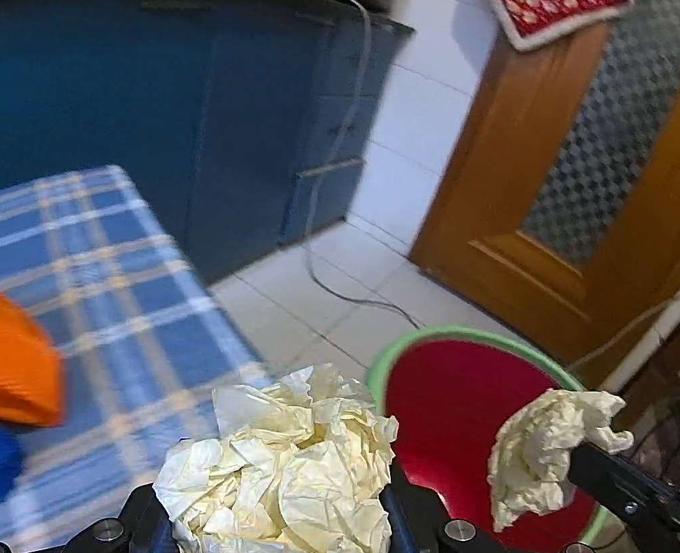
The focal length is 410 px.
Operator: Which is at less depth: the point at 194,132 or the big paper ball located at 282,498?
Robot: The big paper ball located at 282,498
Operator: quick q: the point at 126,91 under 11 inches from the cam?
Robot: No
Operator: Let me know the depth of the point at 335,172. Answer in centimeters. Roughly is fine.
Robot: 134 centimeters
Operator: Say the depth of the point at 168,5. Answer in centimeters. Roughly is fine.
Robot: 53 centimeters
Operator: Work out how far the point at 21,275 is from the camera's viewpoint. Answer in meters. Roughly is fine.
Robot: 0.25 meters
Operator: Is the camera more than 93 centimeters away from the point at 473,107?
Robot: Yes
